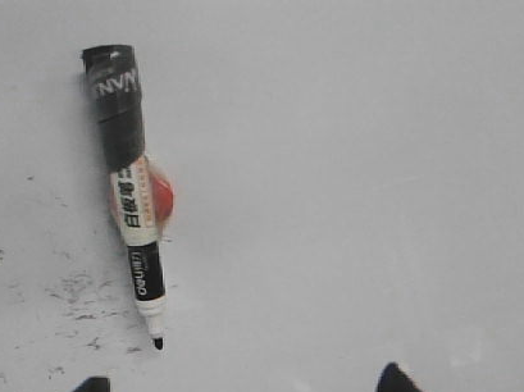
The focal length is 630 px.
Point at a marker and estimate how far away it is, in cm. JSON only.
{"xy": [112, 71], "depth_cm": 24.6}
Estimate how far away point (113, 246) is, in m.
0.305
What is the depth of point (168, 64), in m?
0.274
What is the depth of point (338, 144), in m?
0.302
